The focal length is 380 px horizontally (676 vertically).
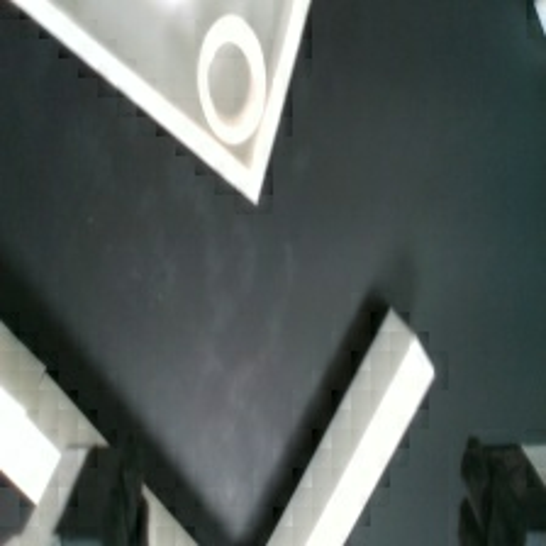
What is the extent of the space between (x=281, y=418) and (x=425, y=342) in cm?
10.4

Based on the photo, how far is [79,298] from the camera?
8.27 inches

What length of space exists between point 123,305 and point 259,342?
0.08m

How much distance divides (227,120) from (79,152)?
7.7 centimetres

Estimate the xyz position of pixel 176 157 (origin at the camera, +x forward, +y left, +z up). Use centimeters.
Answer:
(21.0, 5.5, 3.4)

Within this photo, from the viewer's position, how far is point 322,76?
0.22m

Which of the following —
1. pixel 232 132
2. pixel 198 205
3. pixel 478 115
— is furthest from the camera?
pixel 478 115

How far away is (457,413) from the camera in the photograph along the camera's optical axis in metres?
0.28

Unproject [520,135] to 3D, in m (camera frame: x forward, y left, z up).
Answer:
(0.259, -0.163, 0.050)

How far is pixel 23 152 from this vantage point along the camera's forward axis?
0.19 m

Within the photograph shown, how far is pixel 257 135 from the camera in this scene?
0.618ft

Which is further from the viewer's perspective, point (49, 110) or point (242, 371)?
point (242, 371)

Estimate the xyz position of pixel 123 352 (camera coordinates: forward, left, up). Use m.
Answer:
(0.220, 0.087, -0.027)

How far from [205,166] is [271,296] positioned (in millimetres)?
59

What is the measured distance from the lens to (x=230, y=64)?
0.20 m

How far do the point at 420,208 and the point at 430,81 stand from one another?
44 mm

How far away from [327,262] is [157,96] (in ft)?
0.38

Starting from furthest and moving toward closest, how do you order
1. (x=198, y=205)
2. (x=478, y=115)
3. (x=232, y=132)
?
(x=478, y=115)
(x=198, y=205)
(x=232, y=132)

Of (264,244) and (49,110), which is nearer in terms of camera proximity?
(49,110)

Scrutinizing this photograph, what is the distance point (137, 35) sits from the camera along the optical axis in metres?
0.19

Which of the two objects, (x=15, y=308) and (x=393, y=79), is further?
(x=393, y=79)

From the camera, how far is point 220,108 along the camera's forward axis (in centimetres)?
20.5

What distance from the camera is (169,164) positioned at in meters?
0.21
